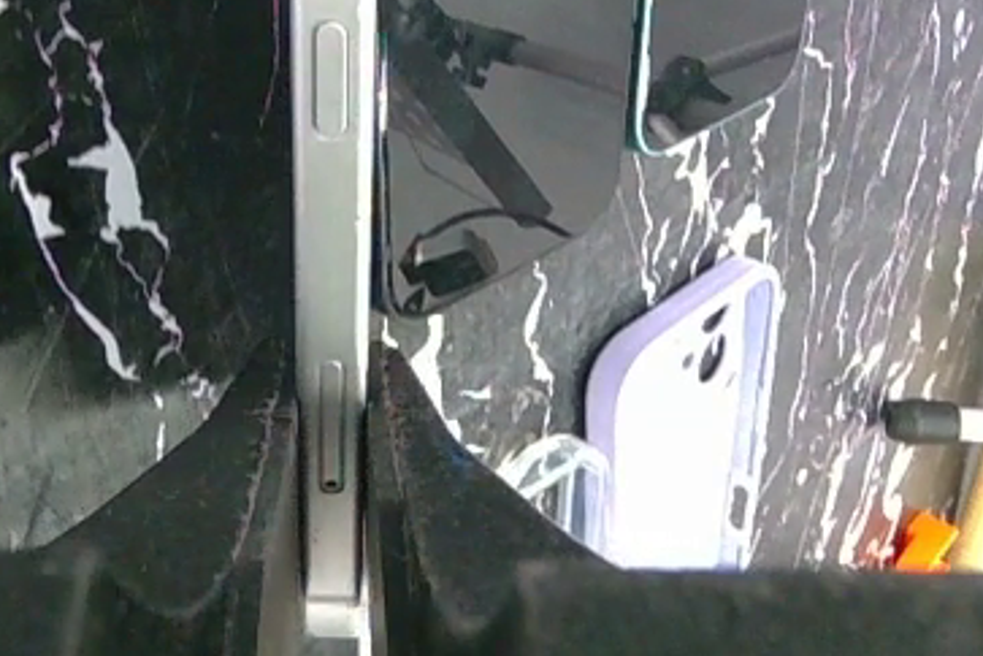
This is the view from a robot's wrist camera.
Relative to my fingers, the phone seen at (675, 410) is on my right.
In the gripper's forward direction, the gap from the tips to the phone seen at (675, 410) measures 72 millimeters.
